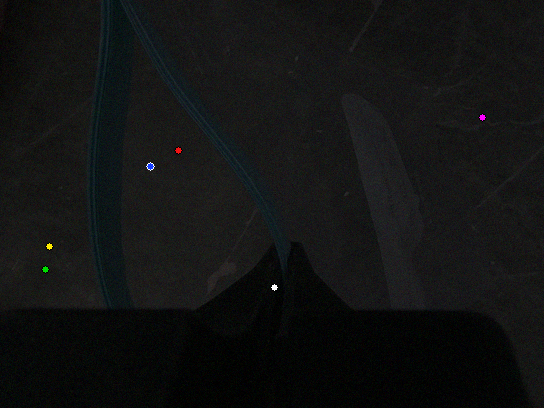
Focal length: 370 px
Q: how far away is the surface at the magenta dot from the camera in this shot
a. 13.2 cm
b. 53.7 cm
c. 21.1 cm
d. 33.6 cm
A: d
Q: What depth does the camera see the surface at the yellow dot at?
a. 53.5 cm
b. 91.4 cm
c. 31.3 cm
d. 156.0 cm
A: c
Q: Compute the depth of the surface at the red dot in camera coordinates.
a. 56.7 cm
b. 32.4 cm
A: b
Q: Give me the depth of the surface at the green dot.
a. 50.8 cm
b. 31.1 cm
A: b
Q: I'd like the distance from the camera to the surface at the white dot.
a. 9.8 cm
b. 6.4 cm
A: a
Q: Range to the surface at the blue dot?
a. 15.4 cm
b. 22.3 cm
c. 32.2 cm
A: c
